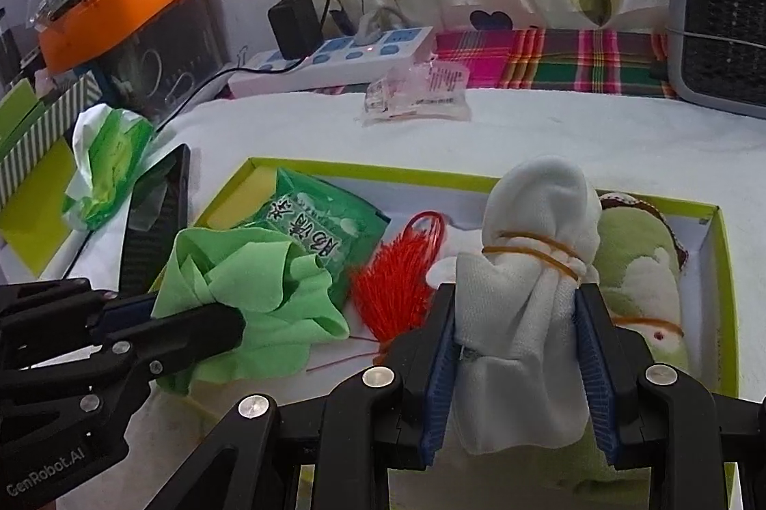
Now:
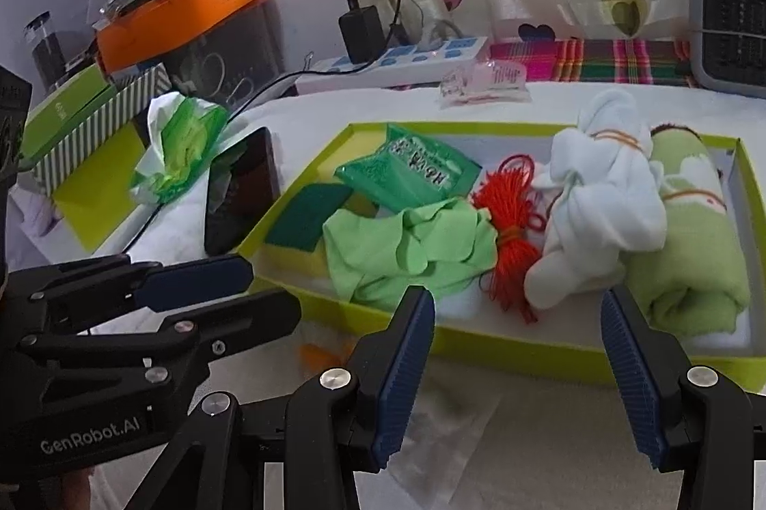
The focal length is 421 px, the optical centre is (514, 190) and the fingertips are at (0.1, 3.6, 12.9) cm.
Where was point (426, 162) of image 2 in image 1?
[313, 227]
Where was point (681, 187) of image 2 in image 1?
[623, 311]
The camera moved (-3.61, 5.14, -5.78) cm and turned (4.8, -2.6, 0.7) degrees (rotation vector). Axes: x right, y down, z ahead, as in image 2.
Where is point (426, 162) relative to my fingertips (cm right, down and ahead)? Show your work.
In image 1: (313, 227)
Lens distortion: large, but it mostly cancels out here
Without the rotation = (313, 227) rotated by (-4.8, 2.6, -0.7) degrees = (335, 264)
Shift in y = 264 - 162 = 102 px
Pixels from centre = 264 - 190 = 74 px
Depth = (focal length * move down - pixels from centre * move ahead) / shift = (421 * 5.14 - 74 * (-5.78)) / 102 = (2163.94 - (-427.72)) / 102 = 2591.66 / 102 = 25.4 cm
Right of the camera = (x - centre x) * depth / focal length = (426 - 514) * 25.4 / 421 = -5.3 cm
Down from the camera = (y - centre y) * depth / focal length = (162 - 190) * 25.4 / 421 = -1.7 cm
Offset = (right, down, depth) - fingertips = (-5.3, -1.7, 25.4) - (0.1, 3.6, 12.9) = (-5.4, -5.3, 12.5) cm
Between the fingers? no
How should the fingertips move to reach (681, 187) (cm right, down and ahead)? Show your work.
In image 1: (623, 311)
Lens distortion: small
Without the rotation = (623, 311) rotated by (-4.8, 2.6, -0.7) degrees = (649, 351)
Shift in y = 351 - 187 = 164 px
Pixels from centre = 351 - 190 = 161 px
Depth = (focal length * move down - pixels from centre * move ahead) / shift = (421 * 5.14 - 161 * (-5.78)) / 164 = (2163.94 - (-930.58)) / 164 = 3094.52 / 164 = 18.9 cm
Right of the camera ~ 7.9 cm
Down from the camera ~ -0.1 cm
Offset = (right, down, depth) - fingertips = (7.9, -0.1, 18.9) - (0.1, 3.6, 12.9) = (7.8, -3.7, 6.0) cm
Between the fingers? no
